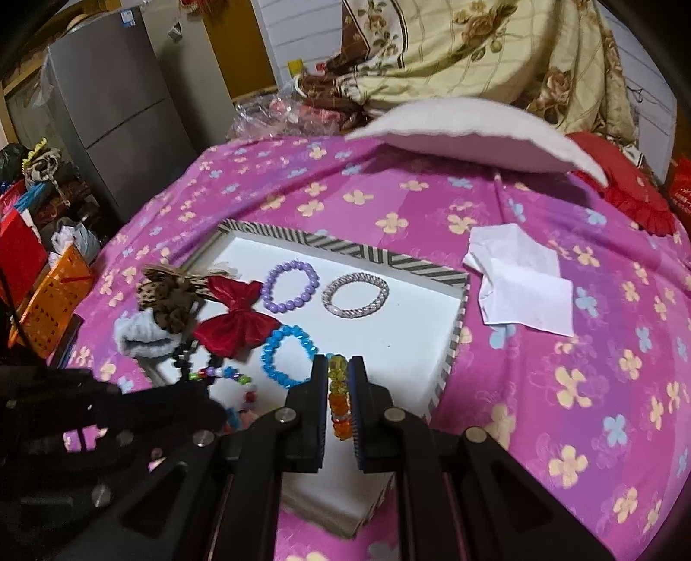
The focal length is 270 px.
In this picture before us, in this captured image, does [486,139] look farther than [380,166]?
No

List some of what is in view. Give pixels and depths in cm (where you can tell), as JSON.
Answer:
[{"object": "red bow", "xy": [236, 322], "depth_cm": 24.9}, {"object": "purple bead bracelet", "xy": [290, 286]}, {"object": "red cushion", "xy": [626, 190]}, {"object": "silver bracelet", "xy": [355, 296]}, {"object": "blue bead bracelet", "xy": [283, 356]}]

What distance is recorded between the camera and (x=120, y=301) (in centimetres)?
35.6

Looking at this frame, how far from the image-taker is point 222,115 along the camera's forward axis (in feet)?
4.037

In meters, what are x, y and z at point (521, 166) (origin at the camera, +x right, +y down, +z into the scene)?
(0.309, -0.212, 0.315)

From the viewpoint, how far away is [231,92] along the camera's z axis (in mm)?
1028

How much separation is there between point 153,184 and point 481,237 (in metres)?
1.426

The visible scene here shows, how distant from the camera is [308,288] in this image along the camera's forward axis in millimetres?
277

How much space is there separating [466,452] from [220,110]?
1775 mm

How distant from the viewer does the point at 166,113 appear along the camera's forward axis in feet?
3.016

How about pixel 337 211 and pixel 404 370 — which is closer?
pixel 404 370

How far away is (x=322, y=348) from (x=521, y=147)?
387 mm

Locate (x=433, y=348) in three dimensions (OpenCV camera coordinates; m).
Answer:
(0.086, 0.046, 0.214)

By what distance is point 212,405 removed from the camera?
0.332 feet

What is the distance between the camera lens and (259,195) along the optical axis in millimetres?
409

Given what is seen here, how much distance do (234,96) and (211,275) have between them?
4.344 feet

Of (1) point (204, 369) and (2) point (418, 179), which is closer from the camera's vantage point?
(1) point (204, 369)

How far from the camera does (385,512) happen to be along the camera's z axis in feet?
0.460
